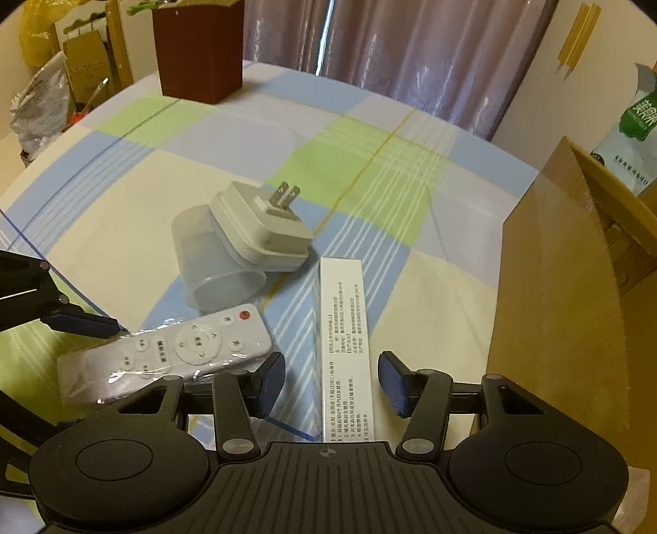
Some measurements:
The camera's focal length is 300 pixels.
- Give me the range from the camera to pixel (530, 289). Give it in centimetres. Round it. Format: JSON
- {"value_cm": 19}
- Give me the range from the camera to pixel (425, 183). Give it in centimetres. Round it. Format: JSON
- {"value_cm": 31}
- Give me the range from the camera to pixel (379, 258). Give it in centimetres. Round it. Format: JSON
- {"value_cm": 24}
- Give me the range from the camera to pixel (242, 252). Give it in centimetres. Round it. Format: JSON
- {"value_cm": 18}
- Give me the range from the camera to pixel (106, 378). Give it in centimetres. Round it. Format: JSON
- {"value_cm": 15}
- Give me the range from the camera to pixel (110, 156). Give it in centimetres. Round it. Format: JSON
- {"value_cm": 27}
